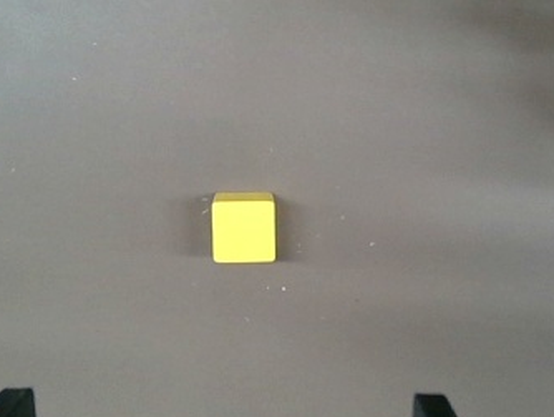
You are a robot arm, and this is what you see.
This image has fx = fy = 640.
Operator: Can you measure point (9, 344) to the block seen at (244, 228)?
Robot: 250 mm
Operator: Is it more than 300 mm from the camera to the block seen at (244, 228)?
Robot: yes
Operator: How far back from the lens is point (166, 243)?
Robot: 566 mm
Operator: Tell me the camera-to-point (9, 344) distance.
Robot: 581 mm
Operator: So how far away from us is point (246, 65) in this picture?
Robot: 537 mm
